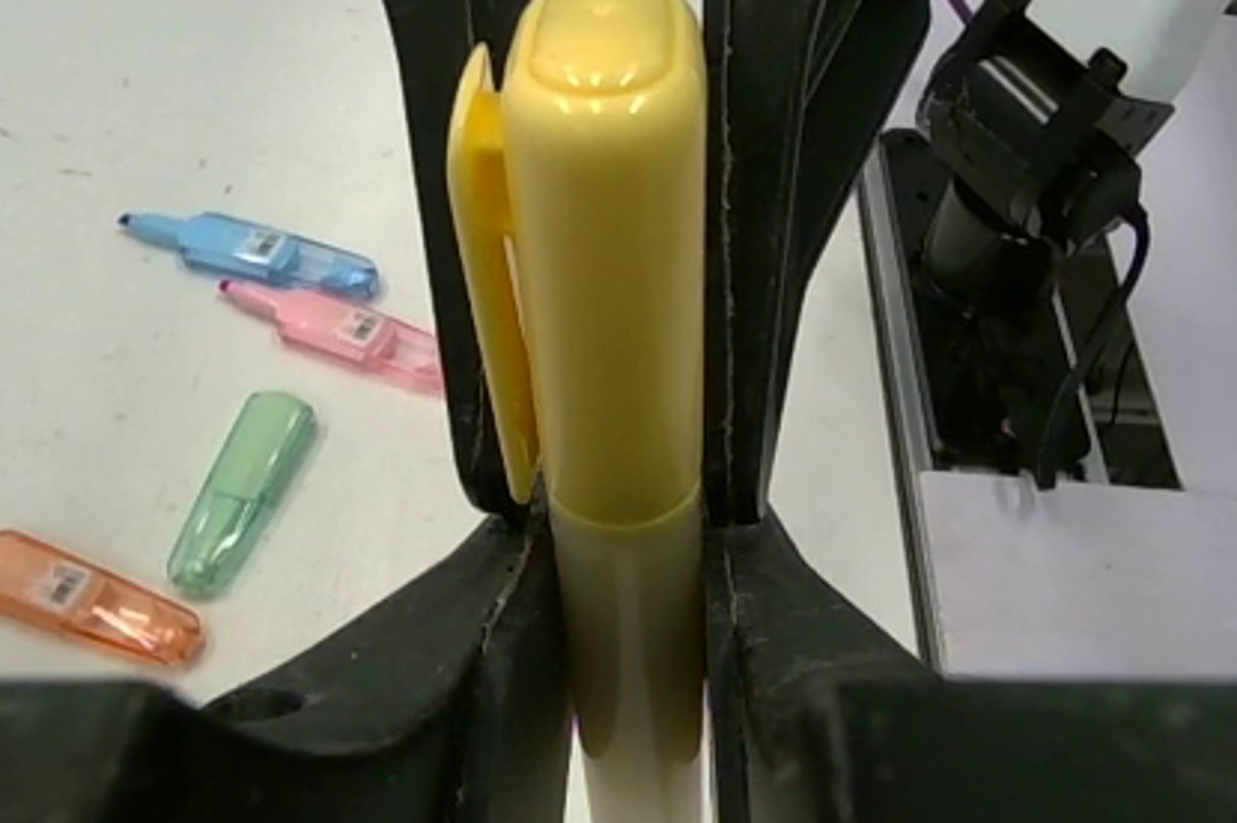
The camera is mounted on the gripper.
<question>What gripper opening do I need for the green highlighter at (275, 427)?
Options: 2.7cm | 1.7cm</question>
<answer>2.7cm</answer>
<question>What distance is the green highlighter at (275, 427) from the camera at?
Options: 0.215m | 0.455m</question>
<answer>0.455m</answer>
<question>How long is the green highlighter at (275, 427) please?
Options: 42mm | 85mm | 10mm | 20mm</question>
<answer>85mm</answer>
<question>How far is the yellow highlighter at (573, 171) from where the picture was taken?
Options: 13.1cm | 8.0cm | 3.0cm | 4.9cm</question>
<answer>8.0cm</answer>
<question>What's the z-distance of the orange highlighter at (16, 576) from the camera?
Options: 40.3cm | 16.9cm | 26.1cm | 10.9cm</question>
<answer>40.3cm</answer>
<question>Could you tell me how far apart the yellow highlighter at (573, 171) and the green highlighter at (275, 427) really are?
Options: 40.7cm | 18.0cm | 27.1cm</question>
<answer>40.7cm</answer>
